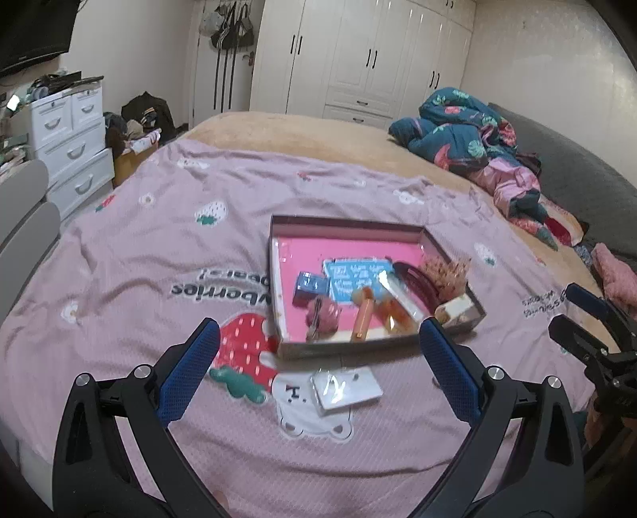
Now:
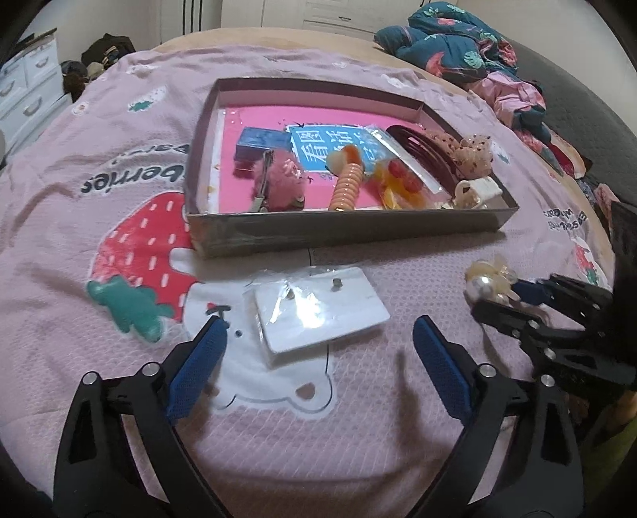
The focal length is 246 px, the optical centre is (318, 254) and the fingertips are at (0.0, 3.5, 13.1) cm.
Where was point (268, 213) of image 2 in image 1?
[323, 343]
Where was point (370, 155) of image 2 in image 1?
[380, 287]
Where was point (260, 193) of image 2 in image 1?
[313, 323]
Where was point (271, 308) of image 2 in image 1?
[323, 389]
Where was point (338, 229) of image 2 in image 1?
[357, 347]
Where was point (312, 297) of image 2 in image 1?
[343, 383]
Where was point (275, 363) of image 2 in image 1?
[324, 414]
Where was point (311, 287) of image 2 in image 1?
[342, 378]
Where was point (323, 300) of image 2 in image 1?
[349, 385]
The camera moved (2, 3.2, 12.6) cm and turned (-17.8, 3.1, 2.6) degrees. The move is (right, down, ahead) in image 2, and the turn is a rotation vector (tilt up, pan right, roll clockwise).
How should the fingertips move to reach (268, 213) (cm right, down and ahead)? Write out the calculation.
Match in image 1: (323, 343)
Lens distortion: too large to triangulate
Estimated depth ≈ 11.9 cm
Right of the camera = (x - centre x) · depth / focal length = (268 - 318) · 11.9 / 246 = -2.4 cm
Down from the camera = (y - centre y) · depth / focal length = (213 - 254) · 11.9 / 246 = -2.0 cm
From the fingertips = (right, down, depth) - fingertips = (-2.4, -2.0, 11.9) - (0.0, 3.5, 13.1) = (-2.4, -5.5, -1.2) cm
Between the fingers? no
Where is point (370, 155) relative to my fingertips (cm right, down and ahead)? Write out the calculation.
Match in image 1: (380, 287)
Lens distortion: too large to triangulate
Estimated depth ≈ 23.0 cm
Right of the camera ≈ 5.3 cm
Down from the camera ≈ -10.0 cm
From the fingertips = (right, down, depth) - fingertips = (5.3, -10.0, 23.0) - (0.0, 3.5, 13.1) = (5.3, -13.5, 9.9) cm
Between the fingers? no
